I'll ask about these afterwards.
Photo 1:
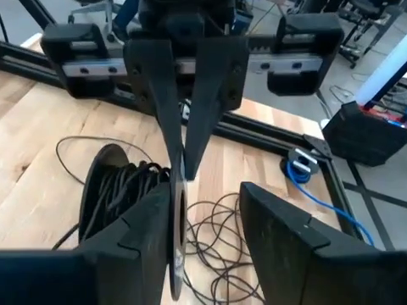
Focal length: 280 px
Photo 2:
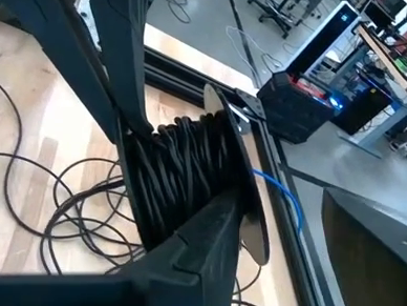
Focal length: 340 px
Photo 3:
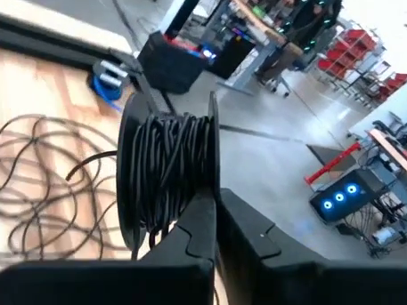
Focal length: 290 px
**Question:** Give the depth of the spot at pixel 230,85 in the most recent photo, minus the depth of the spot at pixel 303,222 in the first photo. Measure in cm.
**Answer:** 327.6 cm

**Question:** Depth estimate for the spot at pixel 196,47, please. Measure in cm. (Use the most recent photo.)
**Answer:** 236.6 cm

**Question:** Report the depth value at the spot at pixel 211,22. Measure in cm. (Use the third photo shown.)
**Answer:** 348.4 cm

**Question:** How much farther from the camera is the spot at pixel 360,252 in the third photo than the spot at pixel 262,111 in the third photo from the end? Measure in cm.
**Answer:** 186.0 cm

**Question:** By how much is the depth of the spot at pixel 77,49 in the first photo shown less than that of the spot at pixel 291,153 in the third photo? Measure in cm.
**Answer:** 291.0 cm

